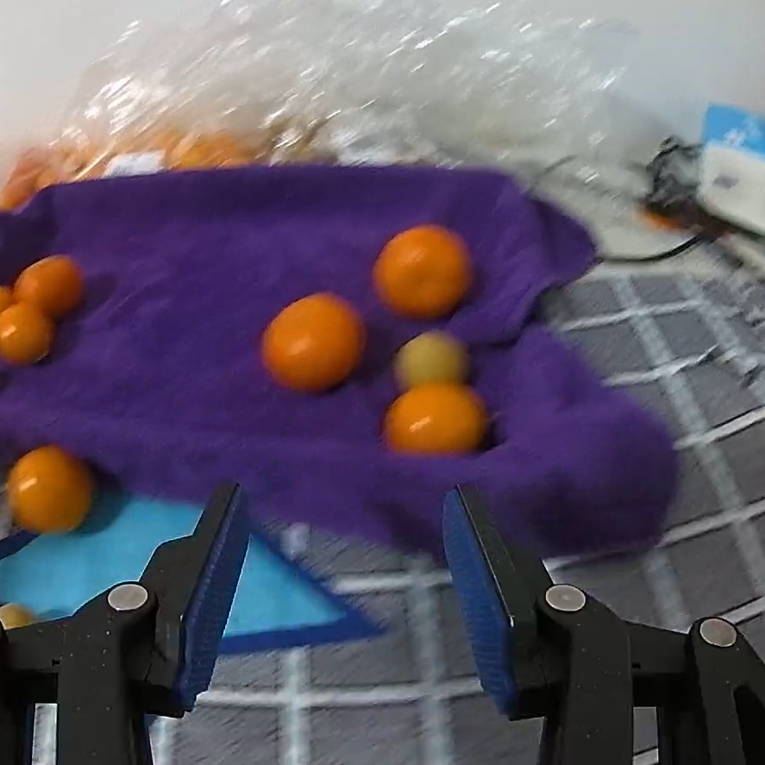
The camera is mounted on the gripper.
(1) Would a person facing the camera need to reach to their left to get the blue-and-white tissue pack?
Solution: yes
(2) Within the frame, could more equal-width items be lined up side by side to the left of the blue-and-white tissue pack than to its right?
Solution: yes
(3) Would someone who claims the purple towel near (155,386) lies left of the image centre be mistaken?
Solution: no
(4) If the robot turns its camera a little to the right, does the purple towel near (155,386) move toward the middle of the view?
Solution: no
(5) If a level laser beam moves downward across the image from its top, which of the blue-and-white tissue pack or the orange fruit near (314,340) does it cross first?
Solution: the blue-and-white tissue pack
